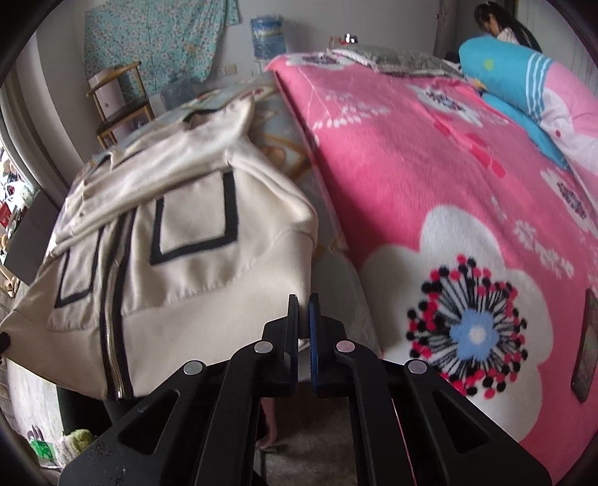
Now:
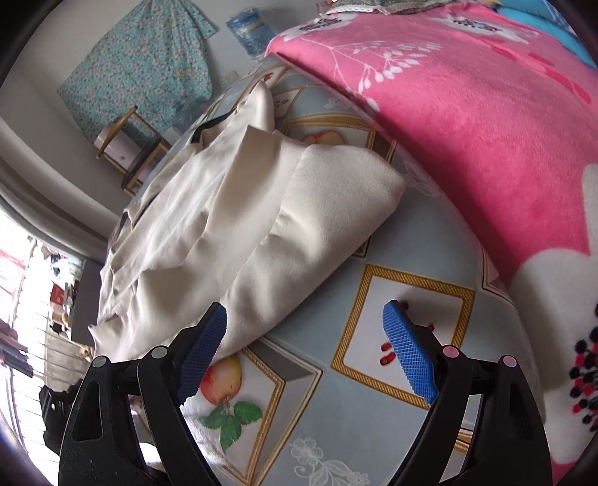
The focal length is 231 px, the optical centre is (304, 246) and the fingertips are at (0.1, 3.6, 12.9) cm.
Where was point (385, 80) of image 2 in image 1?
[332, 126]
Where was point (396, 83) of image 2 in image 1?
[337, 130]
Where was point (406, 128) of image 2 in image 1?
[328, 159]
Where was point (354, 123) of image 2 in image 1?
[296, 148]
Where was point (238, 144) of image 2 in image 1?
[219, 136]
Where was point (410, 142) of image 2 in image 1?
[326, 170]
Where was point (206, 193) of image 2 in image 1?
[185, 163]
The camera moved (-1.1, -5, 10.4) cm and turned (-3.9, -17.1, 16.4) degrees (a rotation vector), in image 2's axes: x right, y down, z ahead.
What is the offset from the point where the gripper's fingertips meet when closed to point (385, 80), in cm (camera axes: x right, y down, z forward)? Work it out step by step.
Same point in image 1: (332, 126)
Lens distortion: too large to triangulate
Depth: about 18.8 cm
Right of the camera: about 8.8 cm
Down from the camera: about -17.9 cm
Offset = (right, down, depth) - fingertips = (8.8, -17.9, 18.8) - (0.1, 3.6, 12.9) = (8.7, -21.5, 5.9) cm
Would the fingertips close on that exact spot? no
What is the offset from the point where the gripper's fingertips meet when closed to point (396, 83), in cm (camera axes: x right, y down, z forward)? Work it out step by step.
Same point in image 1: (337, 130)
Lens distortion: too large to triangulate
Depth: about 17.7 cm
Right of the camera: about 9.4 cm
Down from the camera: about -16.6 cm
Offset = (right, down, depth) - fingertips = (9.4, -16.6, 17.7) - (0.1, 3.6, 12.9) = (9.3, -20.2, 4.8) cm
Would the fingertips close on that exact spot? no
